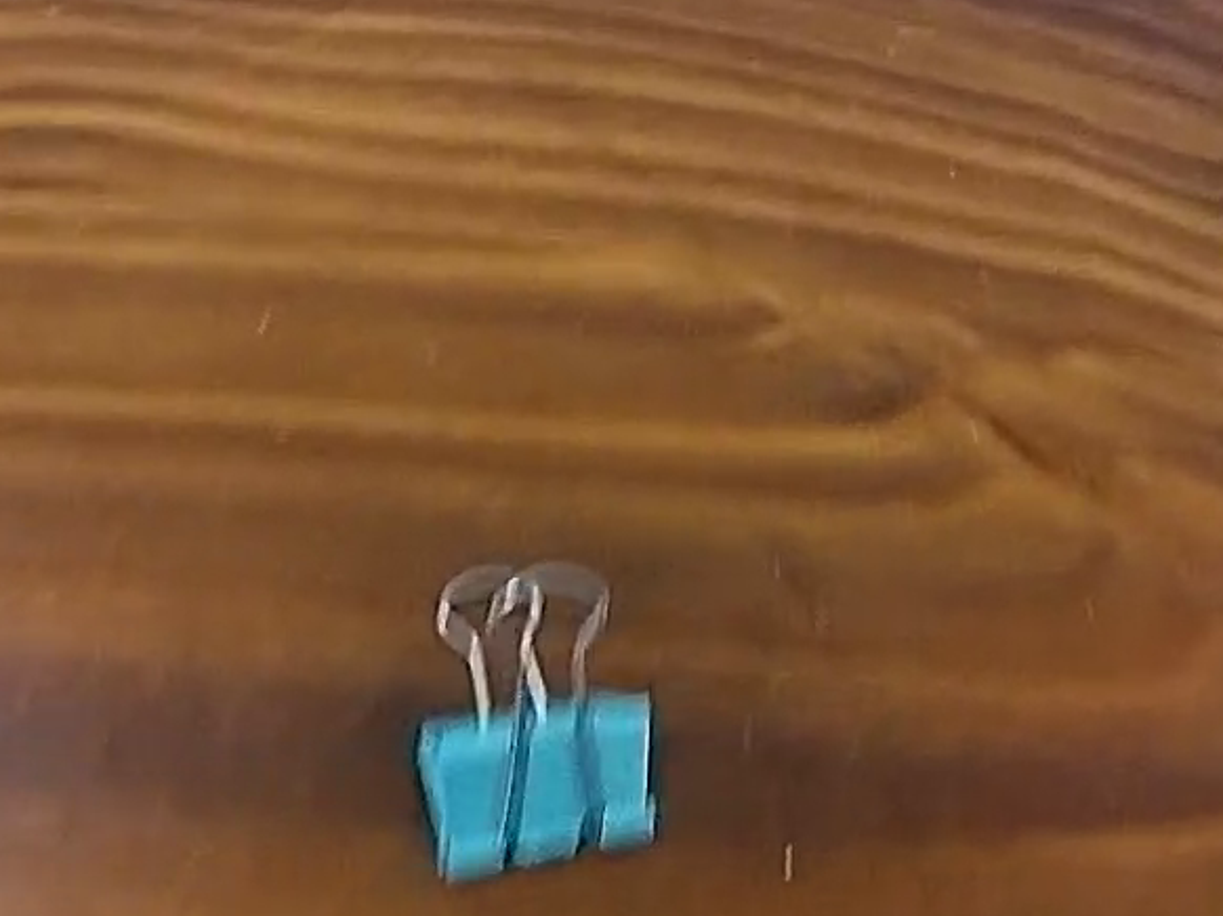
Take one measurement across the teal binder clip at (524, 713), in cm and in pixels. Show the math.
True size ≈ 2.4 cm
Edges: (421, 734), (627, 693)
Apparent size = √((627 - 421)² + (734 - 693)²) = 210 px
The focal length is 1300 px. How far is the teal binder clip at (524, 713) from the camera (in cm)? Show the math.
Depth = focal length × true size / apparent size = 1300 × 2.4 / 210 = 14.9 cm
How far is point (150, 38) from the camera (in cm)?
18.6
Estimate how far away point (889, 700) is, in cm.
16.7
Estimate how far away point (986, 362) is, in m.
0.191
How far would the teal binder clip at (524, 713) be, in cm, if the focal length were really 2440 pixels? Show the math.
Depth = focal length × true size / apparent size = 2440 × 2.4 / 210 = 27.9 cm
